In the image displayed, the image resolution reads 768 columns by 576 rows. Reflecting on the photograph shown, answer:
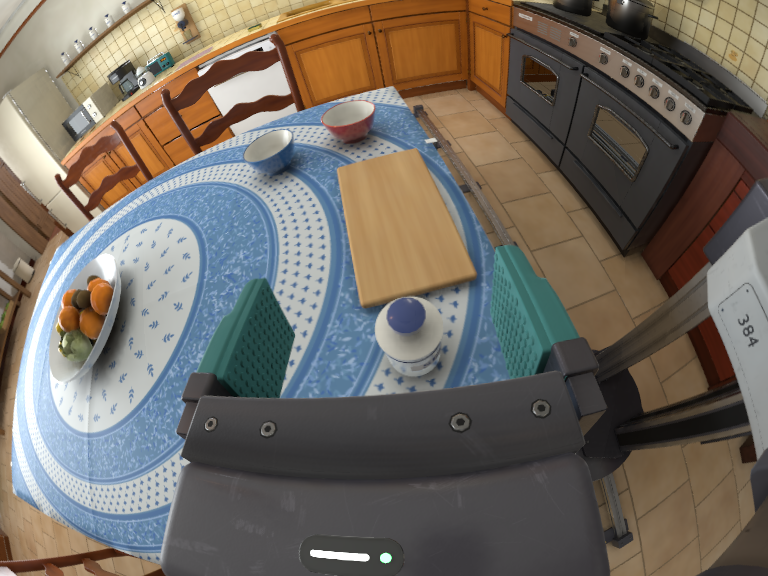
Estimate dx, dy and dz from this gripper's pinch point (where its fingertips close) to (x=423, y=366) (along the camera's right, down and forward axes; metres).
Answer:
(0.047, 0.090, 0.224)

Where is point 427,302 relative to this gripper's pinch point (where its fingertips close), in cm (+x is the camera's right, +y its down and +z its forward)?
(5.0, 1.3, 21.4)

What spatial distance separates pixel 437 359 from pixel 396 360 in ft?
0.245

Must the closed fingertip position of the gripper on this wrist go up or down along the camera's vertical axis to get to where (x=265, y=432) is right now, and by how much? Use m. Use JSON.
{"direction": "down", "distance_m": 0.030}

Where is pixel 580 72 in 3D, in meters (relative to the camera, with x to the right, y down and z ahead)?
(0.902, -0.989, 0.957)

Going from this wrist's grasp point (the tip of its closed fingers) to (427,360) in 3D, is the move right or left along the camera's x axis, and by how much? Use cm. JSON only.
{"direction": "right", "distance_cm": 5.0}

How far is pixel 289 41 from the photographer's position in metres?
1.547

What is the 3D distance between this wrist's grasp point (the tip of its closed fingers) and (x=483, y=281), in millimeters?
354

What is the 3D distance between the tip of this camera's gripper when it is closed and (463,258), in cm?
35.0

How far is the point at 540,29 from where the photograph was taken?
1.049 m

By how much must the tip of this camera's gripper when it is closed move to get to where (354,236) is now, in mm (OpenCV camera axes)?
(-49, -90, 379)

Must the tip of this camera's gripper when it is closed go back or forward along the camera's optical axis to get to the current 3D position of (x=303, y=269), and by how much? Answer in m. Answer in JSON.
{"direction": "forward", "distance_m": 0.384}

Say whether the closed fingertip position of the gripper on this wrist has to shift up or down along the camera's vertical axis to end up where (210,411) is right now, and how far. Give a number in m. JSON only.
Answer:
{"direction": "down", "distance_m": 0.029}

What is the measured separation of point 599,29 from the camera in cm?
77.4

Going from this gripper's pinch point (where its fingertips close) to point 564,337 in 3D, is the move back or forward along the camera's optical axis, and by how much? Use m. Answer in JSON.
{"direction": "back", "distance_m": 0.057}

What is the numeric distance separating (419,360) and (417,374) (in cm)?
6.4

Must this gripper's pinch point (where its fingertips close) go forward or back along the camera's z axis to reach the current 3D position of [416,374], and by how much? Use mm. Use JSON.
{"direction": "forward", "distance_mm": 253}

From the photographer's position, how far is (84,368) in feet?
1.389

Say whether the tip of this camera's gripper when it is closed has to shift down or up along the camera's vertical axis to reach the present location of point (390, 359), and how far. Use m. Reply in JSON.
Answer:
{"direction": "down", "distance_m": 0.082}

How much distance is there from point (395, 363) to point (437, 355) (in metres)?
0.052
